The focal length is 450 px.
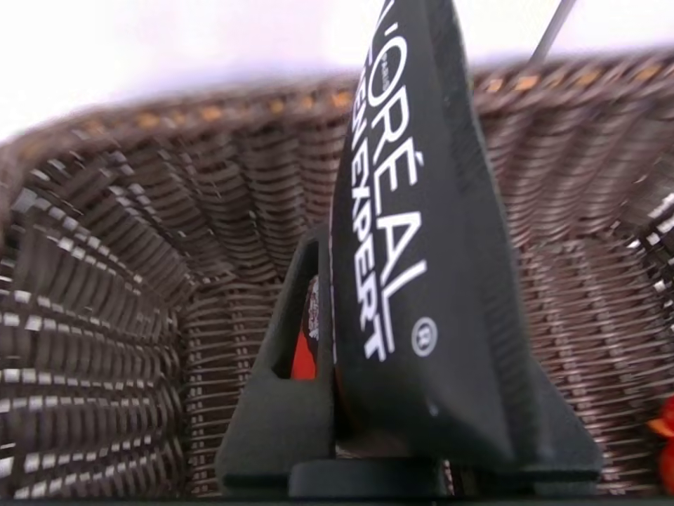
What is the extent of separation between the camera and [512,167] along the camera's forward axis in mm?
180

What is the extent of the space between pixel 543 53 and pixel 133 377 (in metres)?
0.190

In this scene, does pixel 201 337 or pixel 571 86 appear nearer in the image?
pixel 571 86

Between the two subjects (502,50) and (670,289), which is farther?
(670,289)

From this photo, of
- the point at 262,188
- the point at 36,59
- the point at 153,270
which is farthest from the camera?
the point at 153,270

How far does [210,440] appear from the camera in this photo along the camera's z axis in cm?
19.3

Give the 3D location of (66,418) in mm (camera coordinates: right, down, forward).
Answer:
(-84, 51, 139)

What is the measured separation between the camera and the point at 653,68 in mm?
150

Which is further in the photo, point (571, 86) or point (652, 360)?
point (652, 360)

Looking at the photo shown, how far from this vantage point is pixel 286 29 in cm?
13.3

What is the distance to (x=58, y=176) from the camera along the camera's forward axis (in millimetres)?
143

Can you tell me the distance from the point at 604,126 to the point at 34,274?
0.201 metres

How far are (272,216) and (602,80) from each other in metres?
0.128

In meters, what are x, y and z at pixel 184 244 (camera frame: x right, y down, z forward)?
(-0.066, -0.004, 0.195)

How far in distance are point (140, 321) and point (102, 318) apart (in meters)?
0.023

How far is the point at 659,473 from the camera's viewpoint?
18.7 cm

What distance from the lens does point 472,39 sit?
0.142m

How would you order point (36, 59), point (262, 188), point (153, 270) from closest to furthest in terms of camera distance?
point (36, 59) < point (262, 188) < point (153, 270)

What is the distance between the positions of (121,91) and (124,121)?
0.042ft

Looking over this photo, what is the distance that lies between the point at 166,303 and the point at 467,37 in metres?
0.163

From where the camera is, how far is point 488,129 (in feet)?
0.513

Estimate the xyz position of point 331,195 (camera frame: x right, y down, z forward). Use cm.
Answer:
(-0.2, -2.2, 17.9)

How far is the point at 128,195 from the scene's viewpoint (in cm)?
16.3
